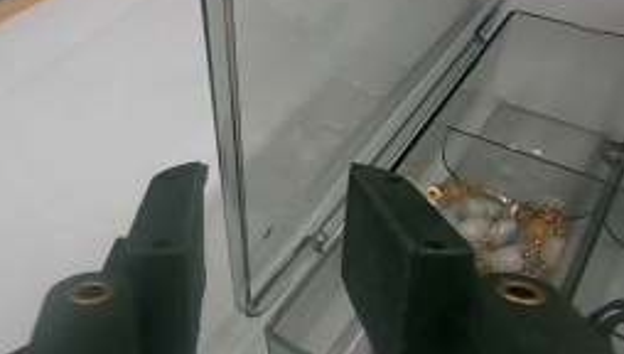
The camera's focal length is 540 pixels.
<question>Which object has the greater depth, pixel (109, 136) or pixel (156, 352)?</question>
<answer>pixel (109, 136)</answer>
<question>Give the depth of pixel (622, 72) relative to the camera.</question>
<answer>about 230mm</answer>
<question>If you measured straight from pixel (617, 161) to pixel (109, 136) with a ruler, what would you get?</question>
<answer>about 212mm</answer>
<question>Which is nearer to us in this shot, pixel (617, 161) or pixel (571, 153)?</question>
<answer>pixel (617, 161)</answer>
